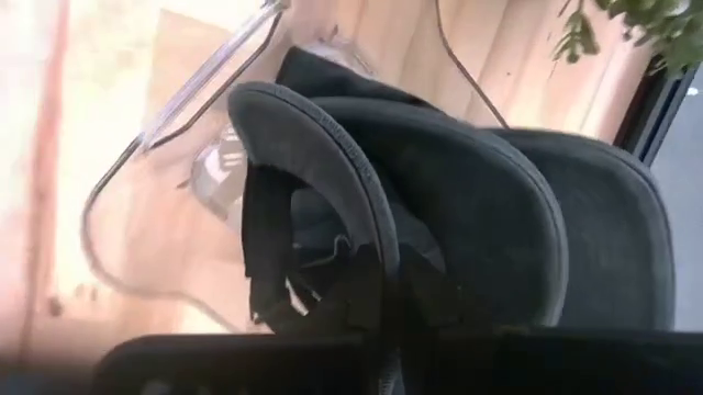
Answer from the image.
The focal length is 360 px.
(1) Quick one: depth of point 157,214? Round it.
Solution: approximately 24 centimeters
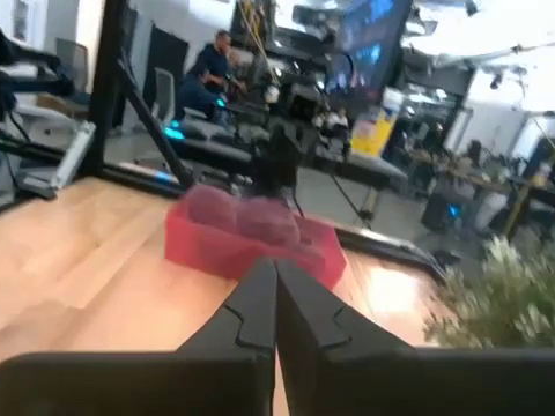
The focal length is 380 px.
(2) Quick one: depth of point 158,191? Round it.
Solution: approximately 76 centimeters
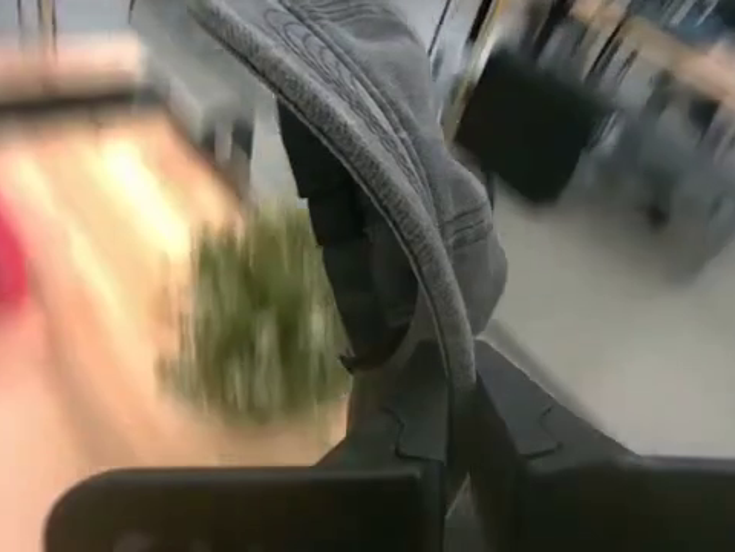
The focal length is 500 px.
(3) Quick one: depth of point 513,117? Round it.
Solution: approximately 235 centimeters
